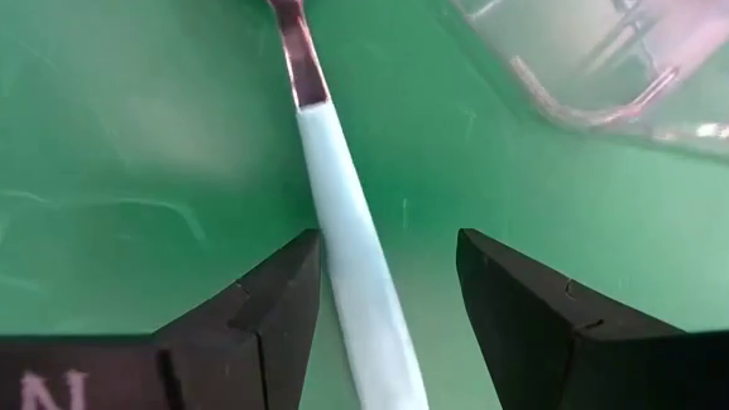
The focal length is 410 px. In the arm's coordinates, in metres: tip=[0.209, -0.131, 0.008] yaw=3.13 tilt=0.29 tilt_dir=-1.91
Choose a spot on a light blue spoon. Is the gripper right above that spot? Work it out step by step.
Light blue spoon: at (336, 208)
Going straight down, the gripper lands at: (390, 236)
Error right in the image ≈ -0.017 m
Error up in the image ≈ 0.010 m
Image right, in the arm's axes = (cos(yaw), sin(yaw)) = (cos(3.13), sin(3.13)) = (-1.000, 0.012)
Image up, in the arm's axes = (-sin(yaw), cos(yaw)) = (-0.012, -1.000)
Move = error right · image right + error up · image up = -0.017 · (-1.000, 0.012) + 0.010 · (-0.012, -1.000) = (0.017, -0.010) m
New position = tip + move = (0.209, -0.131) + (0.017, -0.010) = (0.226, -0.141) m
Length of the move = √(0.017² + (-0.010)²) = 0.01972 m
Lined up (within 0.02 m)? 0.01972 < 0.02, so yes
